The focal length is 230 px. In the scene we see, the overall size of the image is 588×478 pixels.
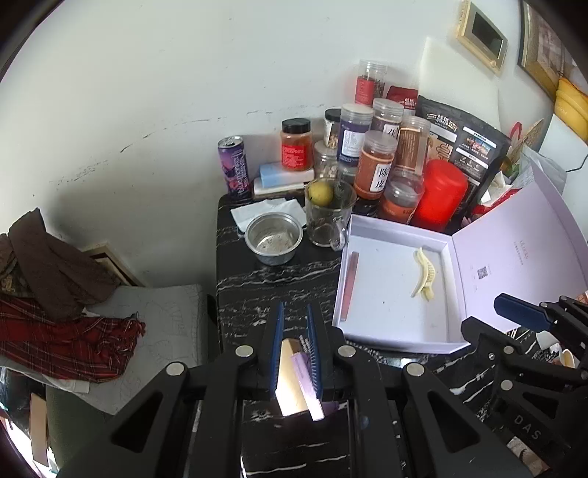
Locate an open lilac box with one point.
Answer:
(393, 333)

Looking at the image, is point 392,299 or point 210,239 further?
point 210,239

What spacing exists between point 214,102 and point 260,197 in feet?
0.78

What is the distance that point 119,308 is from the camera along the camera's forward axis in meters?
0.59

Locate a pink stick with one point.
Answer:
(349, 283)

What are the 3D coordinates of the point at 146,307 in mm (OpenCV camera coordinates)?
(-498, 201, 630)

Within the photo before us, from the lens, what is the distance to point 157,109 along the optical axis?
0.34m

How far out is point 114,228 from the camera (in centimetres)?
53.3

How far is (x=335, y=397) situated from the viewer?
6.6cm

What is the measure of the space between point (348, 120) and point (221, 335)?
0.42 metres

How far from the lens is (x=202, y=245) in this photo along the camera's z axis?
2.219 ft

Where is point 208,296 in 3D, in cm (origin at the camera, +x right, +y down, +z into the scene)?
(-31.2, 17.9, 78.3)

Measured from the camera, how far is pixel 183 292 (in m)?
0.68

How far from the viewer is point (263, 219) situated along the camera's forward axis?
41.2 cm

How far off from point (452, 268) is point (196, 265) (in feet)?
2.48

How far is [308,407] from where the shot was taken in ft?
0.71

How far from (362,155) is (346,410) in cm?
40.2

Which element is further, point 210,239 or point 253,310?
point 210,239
